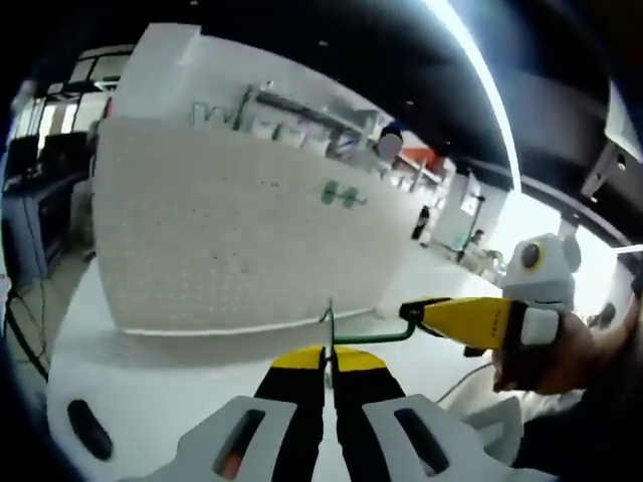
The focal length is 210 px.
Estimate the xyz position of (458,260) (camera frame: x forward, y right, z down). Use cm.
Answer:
(195.2, 142.4, 16.6)

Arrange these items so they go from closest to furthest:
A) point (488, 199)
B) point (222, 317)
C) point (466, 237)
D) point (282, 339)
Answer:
point (222, 317) < point (282, 339) < point (466, 237) < point (488, 199)

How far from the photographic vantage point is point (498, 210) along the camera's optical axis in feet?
12.60

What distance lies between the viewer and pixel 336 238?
437 millimetres

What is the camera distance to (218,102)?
1950 millimetres

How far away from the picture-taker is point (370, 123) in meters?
2.56

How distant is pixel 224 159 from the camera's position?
258 mm

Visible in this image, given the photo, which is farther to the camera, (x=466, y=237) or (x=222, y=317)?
(x=466, y=237)

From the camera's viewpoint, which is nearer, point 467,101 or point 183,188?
point 183,188

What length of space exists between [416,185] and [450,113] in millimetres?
1474

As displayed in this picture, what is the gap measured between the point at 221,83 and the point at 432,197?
4.46m

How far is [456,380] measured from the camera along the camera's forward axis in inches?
15.77

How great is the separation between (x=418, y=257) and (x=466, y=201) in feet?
3.13

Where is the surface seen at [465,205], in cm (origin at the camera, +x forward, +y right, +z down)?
(181.4, 143.8, -40.5)

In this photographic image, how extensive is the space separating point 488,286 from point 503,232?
366.9cm

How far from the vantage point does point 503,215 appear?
3723 millimetres

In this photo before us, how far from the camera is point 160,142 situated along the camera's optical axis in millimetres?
194
